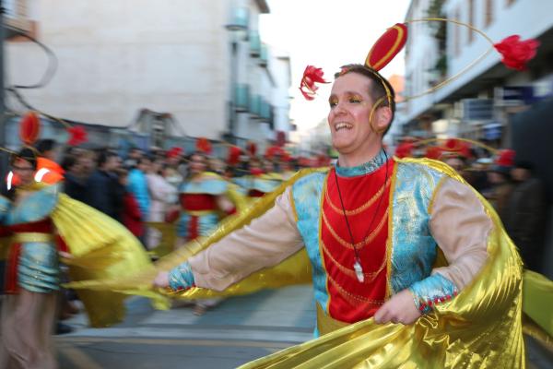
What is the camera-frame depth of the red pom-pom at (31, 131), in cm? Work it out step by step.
Edge pixels: (31, 111), (27, 145)
Actual size across the line of sight ≈ 25.7 cm
Size in pixels = √((31 − 27)² + (145 − 111)²) = 34 px
Focal length ≈ 660 px
Distance from the camera = focal length × actual size / size in pixels = 660 × 25.7 / 34 = 498.9 cm
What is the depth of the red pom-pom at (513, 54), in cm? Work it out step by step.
Edge pixels: (493, 45), (539, 45)
Actual size across the line of sight ≈ 19.2 cm
Size in pixels = 539 − 493 = 46 px
Distance from the camera = focal length × actual size / size in pixels = 660 × 19.2 / 46 = 275.5 cm
